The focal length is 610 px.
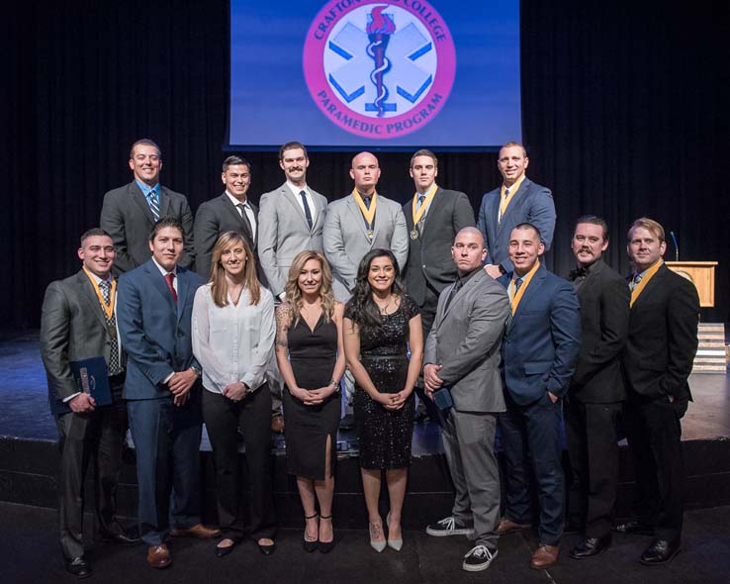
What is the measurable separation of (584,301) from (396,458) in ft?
3.59

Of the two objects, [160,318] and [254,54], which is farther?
[254,54]

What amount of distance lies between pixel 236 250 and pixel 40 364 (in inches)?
146

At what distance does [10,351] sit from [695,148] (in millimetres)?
8425

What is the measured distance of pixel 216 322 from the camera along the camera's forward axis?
2.67 meters

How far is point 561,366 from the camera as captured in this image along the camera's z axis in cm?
257

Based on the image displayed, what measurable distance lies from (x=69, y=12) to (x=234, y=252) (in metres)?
6.23

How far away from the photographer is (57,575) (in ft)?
8.44

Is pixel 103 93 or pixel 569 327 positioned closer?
pixel 569 327

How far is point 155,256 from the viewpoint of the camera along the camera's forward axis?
273 cm

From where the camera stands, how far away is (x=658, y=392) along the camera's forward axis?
2.62m

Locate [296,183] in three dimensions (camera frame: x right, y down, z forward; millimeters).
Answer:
(-382, -602, 3373)

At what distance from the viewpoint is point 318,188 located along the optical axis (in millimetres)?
7520

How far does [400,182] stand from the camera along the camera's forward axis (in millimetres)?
7465

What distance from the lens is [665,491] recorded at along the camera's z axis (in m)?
2.63

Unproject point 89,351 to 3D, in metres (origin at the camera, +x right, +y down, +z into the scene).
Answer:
(-1.21, 0.26, 2.67)

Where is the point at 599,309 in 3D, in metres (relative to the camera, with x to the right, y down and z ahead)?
(1.03, 0.08, 2.67)

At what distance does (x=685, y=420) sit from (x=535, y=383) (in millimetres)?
1593

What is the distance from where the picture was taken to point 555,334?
2.60 m

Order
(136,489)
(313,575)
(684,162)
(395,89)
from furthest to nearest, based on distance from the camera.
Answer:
1. (684,162)
2. (395,89)
3. (136,489)
4. (313,575)

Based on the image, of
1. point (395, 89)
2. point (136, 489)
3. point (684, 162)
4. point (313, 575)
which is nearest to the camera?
point (313, 575)

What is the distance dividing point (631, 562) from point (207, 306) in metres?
2.16

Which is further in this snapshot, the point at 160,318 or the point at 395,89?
the point at 395,89
